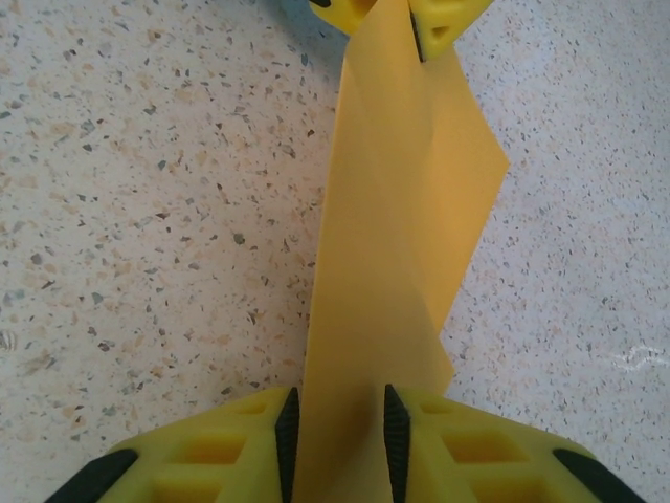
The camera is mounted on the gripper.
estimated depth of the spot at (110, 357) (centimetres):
10
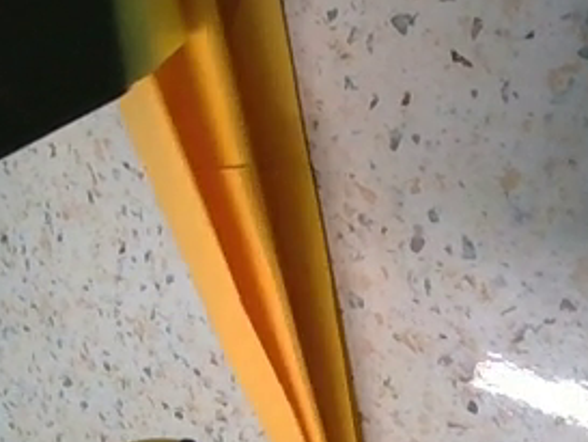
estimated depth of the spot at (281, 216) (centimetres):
15
